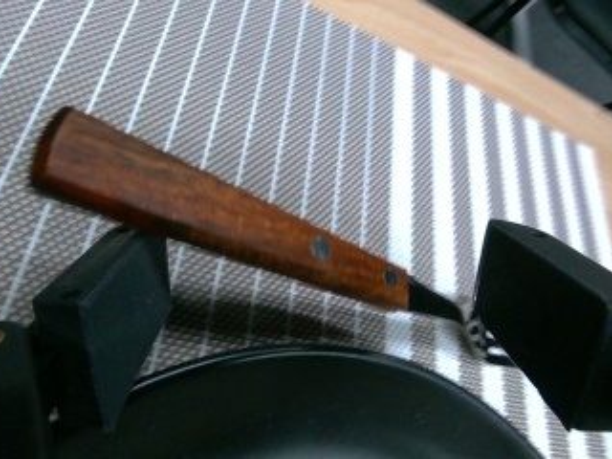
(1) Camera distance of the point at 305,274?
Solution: 9.9 cm
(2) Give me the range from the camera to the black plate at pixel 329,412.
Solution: 11.1 cm
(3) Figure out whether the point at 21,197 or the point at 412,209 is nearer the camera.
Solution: the point at 21,197
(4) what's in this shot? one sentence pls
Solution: A fork with a brown wooden handle sits between two black gripper fingers, above a striped placemat and next to a round black dish.
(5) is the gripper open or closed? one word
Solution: Open
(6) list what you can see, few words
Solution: wooden-handled fork, round black dish, striped placemat, wooden table edge, gripper fingers
